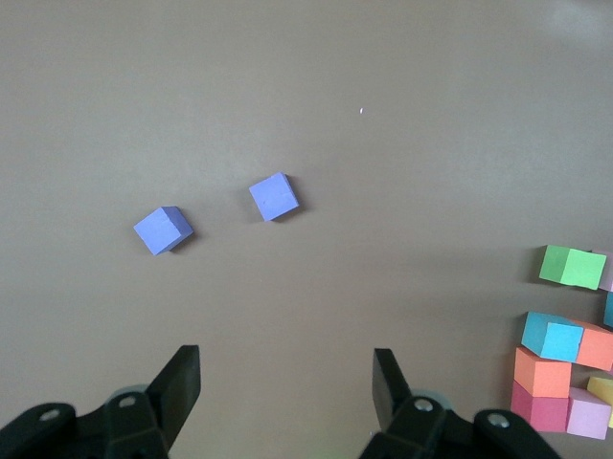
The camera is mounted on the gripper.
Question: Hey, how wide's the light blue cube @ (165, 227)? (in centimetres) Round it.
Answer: 8 centimetres

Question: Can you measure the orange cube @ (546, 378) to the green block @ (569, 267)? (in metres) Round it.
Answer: 0.19 metres

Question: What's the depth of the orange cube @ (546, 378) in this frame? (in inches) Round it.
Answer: 24 inches

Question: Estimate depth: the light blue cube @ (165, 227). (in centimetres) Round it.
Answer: 61 centimetres

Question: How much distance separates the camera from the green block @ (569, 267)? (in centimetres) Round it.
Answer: 59 centimetres

